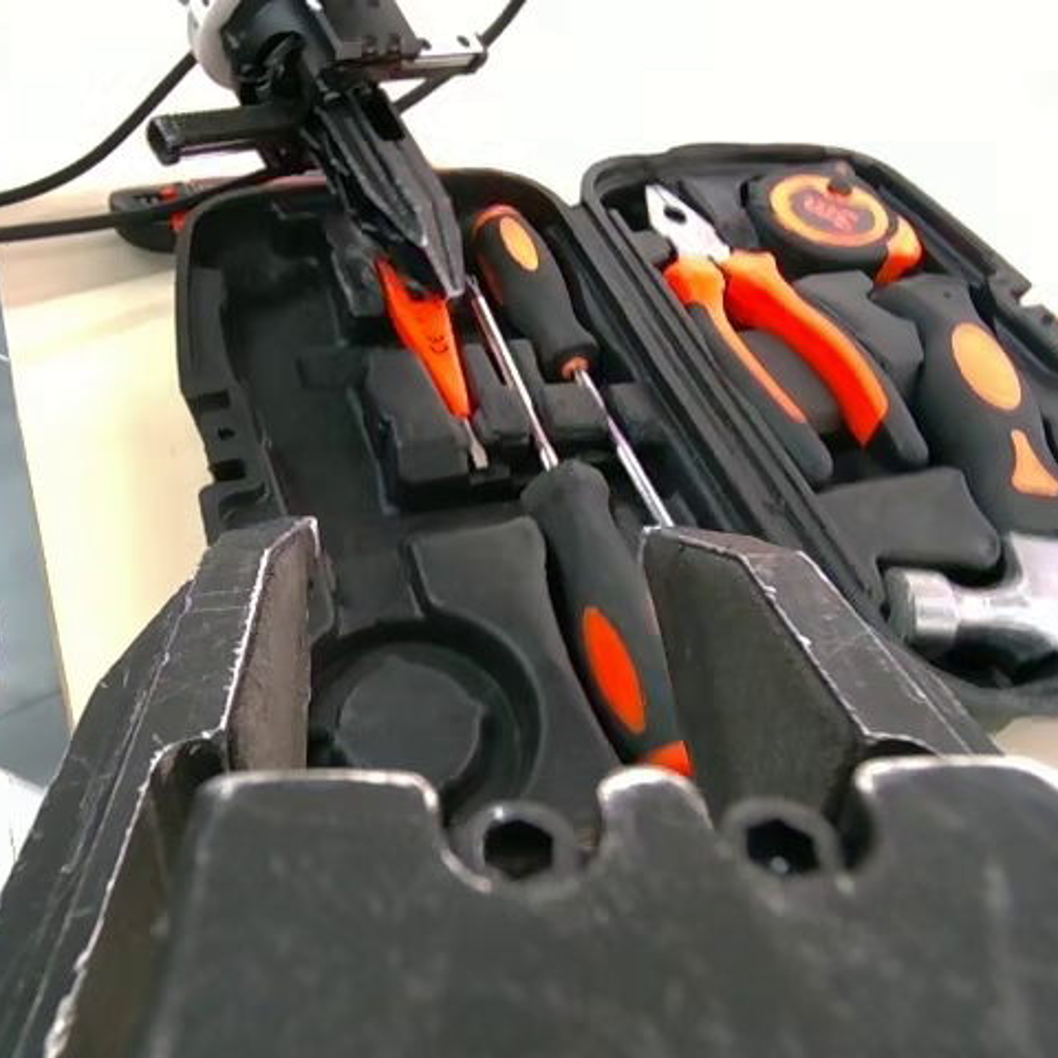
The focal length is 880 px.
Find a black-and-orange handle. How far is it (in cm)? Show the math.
Location: (977, 408)
Edge pixels: (931, 439), (1028, 391)
Span in pixels = sqrt((1028 - 931)^2 + (439 - 391)^2) = 108 px
Real span ≈ 3.4 cm
Depth = focal length * real span / span in pixels = 880 * 3.4 / 108 = 27.7 cm
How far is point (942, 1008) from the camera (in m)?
0.047
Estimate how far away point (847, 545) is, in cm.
23.3
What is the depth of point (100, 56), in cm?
43.5
